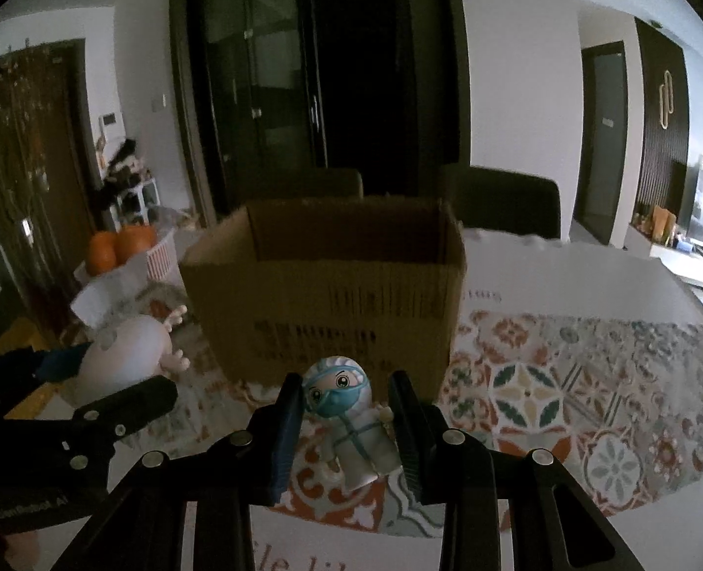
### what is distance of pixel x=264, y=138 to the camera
roughly 1489 mm

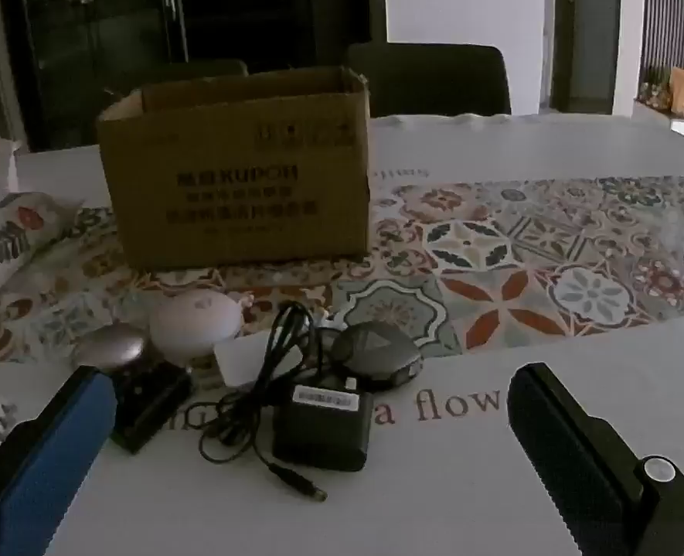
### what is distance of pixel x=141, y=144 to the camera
roughly 350 mm

